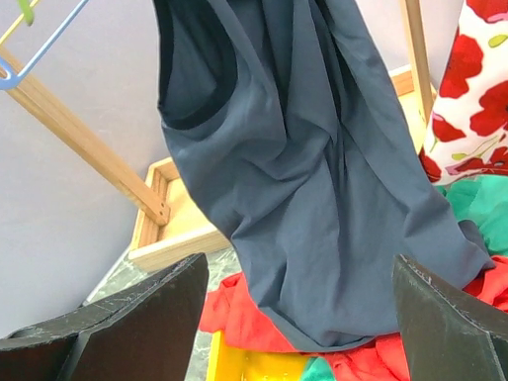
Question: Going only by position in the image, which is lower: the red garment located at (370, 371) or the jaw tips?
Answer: The red garment located at (370, 371).

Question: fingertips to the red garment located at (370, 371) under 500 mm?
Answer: Yes.

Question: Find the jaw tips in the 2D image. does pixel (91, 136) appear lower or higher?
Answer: Higher.

